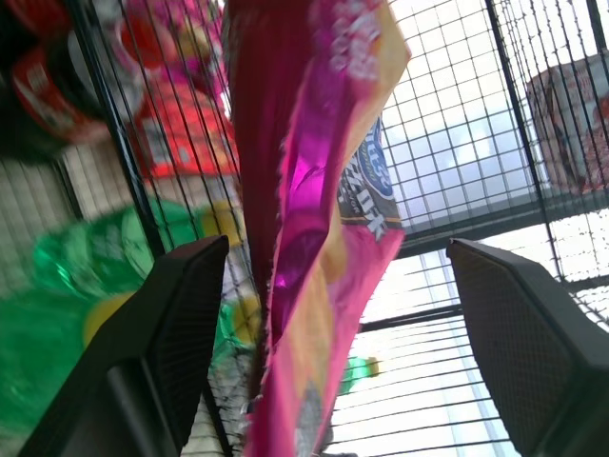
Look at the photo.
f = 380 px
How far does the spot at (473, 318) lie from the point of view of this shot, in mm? 93 millimeters
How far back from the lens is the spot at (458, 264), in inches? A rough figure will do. 4 inches
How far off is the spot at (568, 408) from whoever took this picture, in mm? 61 millimeters
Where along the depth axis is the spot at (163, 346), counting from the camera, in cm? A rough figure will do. 6 centimeters
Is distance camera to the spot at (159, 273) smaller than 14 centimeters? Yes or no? yes
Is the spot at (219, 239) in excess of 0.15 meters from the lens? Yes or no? no
